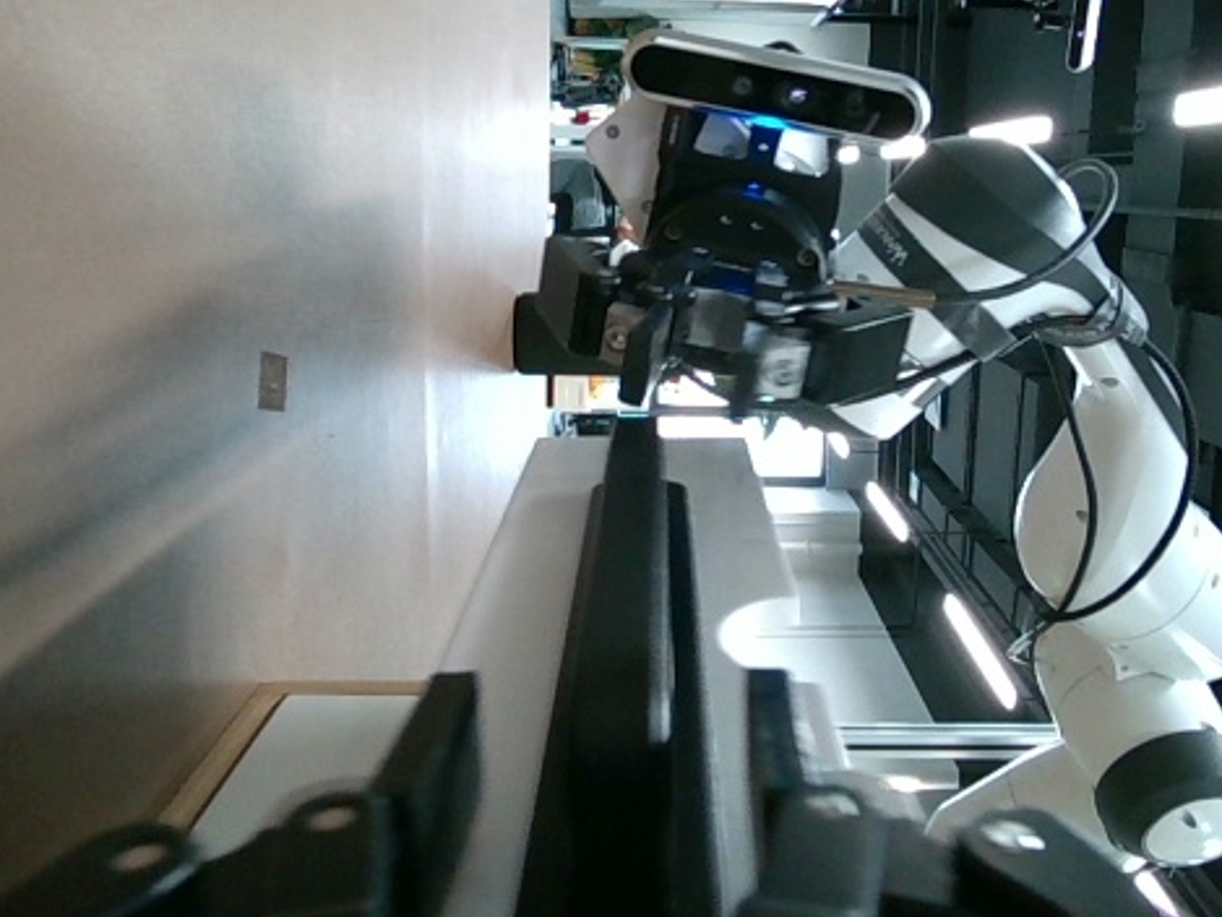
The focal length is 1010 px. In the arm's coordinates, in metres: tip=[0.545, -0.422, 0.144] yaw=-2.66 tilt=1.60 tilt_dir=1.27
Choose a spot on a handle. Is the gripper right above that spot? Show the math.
Handle: at (631, 595)
Going straight down, the gripper lands: left of the image
Error right in the image ≈ -0.005 m (measured parallel to the ground, though from here the point appears right of the landing spot)
Error up in the image ≈ -0.025 m
Image right, in the arm's axes = (cos(yaw), sin(yaw)) = (cos(-2.66), sin(-2.66)) = (-0.886, -0.463)
Image up, in the arm's axes = (-sin(yaw), cos(yaw)) = (0.463, -0.886)
Move = error right × image right + error up × image up = -0.005 × (-0.886, -0.463) + (-0.025) × (0.463, -0.886) = (-0.007, 0.024) m
Target = tip + move = (0.545, -0.422) + (-0.007, 0.024) = (0.538, -0.398) m
Distance to move = √((-0.007)² + 0.024²) = 0.025 m
Lined up (within 0.02 m)? 0.025 ≥ 0.02, so no
